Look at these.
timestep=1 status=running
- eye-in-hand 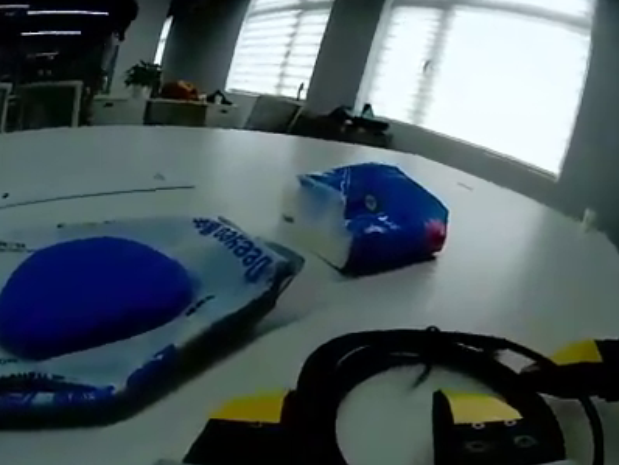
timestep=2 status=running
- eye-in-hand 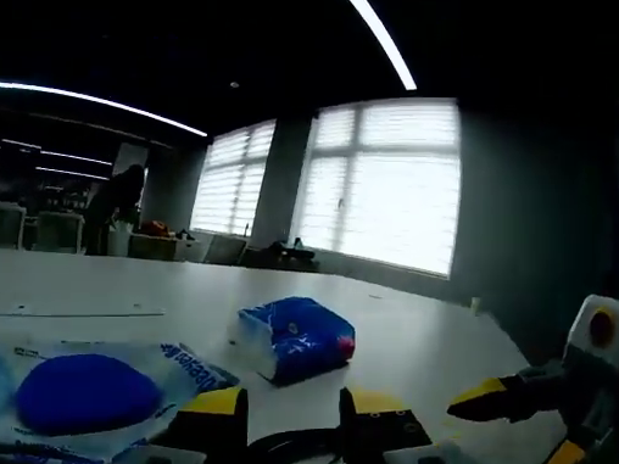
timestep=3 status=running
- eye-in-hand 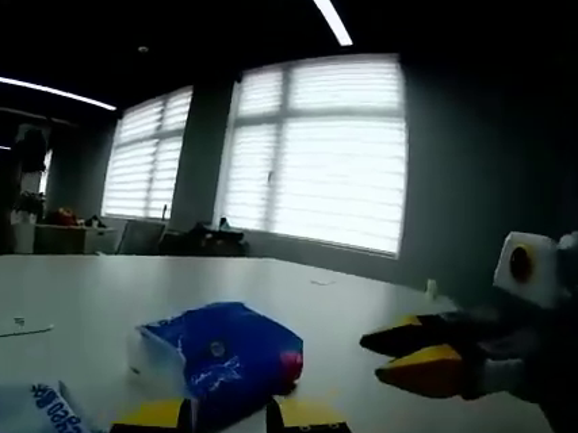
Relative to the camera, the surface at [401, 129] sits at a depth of 7.1 feet.
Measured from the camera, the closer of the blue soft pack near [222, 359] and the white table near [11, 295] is the blue soft pack.
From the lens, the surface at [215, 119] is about 10.0 feet away.
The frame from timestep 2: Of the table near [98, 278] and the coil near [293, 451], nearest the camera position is the coil.
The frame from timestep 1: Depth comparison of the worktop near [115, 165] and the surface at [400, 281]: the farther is the worktop near [115, 165].
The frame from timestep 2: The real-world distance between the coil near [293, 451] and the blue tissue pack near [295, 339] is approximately 0.5 feet.
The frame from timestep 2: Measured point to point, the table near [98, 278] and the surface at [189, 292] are 0.7 feet apart.
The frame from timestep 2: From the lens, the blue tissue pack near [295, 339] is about 0.9 feet away.
